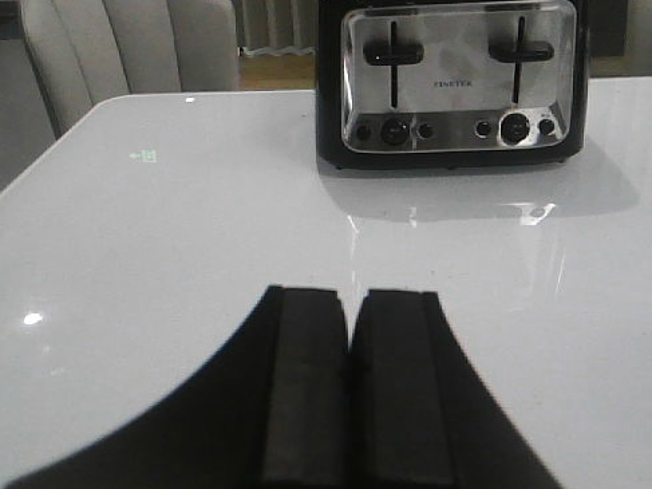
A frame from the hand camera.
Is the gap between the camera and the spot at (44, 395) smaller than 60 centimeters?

yes

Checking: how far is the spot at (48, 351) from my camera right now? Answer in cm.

The depth is 43.6 centimeters.

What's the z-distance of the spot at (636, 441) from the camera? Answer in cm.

Somewhere near 34.6 centimeters.

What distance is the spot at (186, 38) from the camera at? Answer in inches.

Its depth is about 61.7 inches.

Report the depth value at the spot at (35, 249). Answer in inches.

The spot at (35, 249) sits about 21.7 inches away.

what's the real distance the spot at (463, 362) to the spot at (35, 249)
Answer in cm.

I get 52.2 centimeters.

